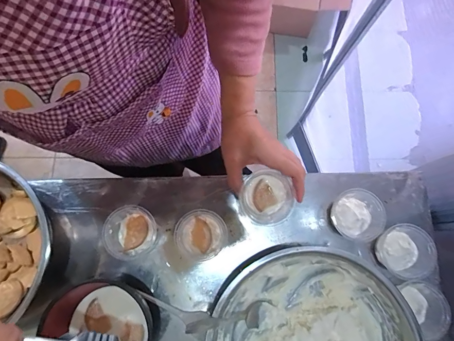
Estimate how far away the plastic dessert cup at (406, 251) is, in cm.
44.8
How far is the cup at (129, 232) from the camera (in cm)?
45.6
